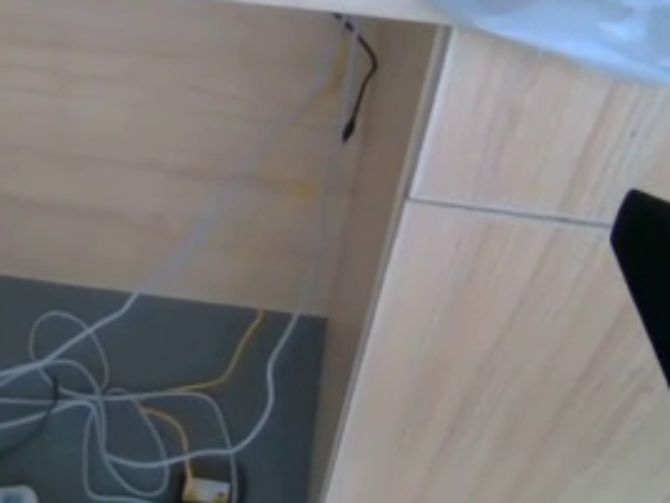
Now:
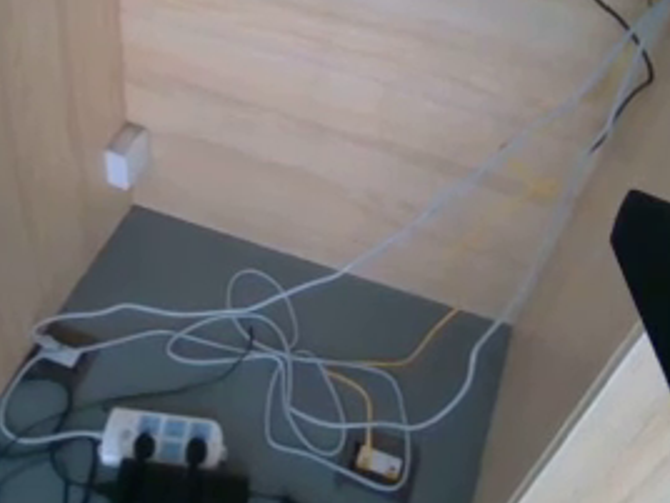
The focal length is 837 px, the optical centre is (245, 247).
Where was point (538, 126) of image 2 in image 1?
[291, 124]
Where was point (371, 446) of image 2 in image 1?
[194, 477]
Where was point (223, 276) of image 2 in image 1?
[24, 325]
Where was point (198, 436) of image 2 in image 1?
out of view
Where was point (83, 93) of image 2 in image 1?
out of view
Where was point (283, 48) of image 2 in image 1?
[17, 85]
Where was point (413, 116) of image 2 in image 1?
[168, 133]
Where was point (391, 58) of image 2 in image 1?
[128, 79]
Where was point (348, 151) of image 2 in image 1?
[116, 177]
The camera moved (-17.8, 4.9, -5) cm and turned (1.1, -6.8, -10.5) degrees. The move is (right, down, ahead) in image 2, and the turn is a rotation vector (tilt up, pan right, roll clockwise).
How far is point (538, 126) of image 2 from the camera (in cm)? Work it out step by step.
Same point in image 1: (291, 124)
Lens distortion: small
Without the rotation = (291, 124) rotated by (-1.1, 6.8, 10.5) degrees = (412, 158)
Shift in x = 412 - 538 = -126 px
Pixels from centre = 412 - 245 = 167 px
Depth = (focal length × move right - pixels from centre × move ahead) / shift = (837 × (-17.8) - 167 × (-5)) / (-126) = (-14898.6 - (-835)) / (-126) = -14063.6 / (-126) = 111.6 cm
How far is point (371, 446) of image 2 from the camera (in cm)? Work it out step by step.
Same point in image 1: (194, 477)
Lens distortion: small
Without the rotation = (194, 477) rotated by (-1.1, 6.8, 10.5) degrees = (250, 489)
Shift in x = 250 - 371 = -121 px
Pixels from centre = 250 - 245 = 5 px
Depth = (focal length × move right - pixels from centre × move ahead) / shift = (837 × (-17.8) - 5 × (-5)) / (-121) = (-14898.6 - (-25)) / (-121) = -14873.6 / (-121) = 122.9 cm
